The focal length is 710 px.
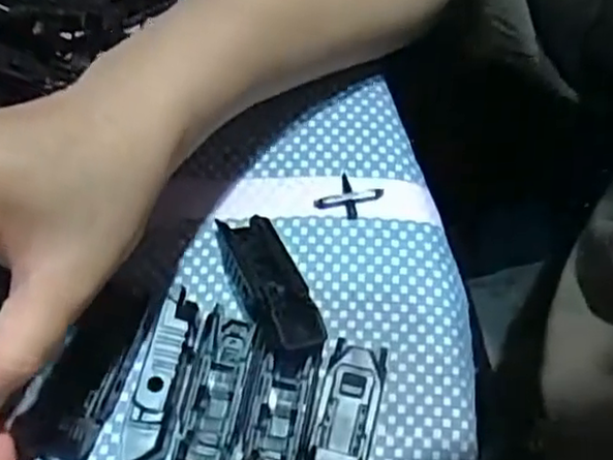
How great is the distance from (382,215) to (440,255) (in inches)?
1.14

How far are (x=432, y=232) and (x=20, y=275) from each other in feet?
0.54

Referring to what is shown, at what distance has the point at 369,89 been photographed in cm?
32.0

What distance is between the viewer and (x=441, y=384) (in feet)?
0.87

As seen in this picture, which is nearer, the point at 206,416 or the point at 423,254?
the point at 206,416

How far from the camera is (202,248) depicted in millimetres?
291

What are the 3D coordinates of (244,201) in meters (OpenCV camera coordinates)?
(-0.026, -0.012, 0.300)

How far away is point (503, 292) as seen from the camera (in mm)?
493

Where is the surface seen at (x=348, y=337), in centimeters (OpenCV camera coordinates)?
(1.6, 4.2, 27.3)

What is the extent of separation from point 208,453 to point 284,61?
0.485ft

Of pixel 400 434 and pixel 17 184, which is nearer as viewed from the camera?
pixel 17 184

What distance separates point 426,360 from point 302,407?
52 mm

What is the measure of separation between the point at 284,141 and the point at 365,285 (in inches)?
2.92

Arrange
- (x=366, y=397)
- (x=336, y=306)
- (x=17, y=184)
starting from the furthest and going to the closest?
(x=336, y=306)
(x=366, y=397)
(x=17, y=184)

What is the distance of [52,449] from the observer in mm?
256

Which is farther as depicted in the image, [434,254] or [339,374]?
[434,254]

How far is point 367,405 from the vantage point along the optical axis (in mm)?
251

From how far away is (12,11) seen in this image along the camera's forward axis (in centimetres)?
29.5

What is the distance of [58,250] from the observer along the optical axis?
0.20 metres

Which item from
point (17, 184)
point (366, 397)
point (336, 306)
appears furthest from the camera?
point (336, 306)

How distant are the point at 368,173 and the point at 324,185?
2.0 cm

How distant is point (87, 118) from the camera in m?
0.21

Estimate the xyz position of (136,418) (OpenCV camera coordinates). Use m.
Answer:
(-0.059, 0.065, 0.243)
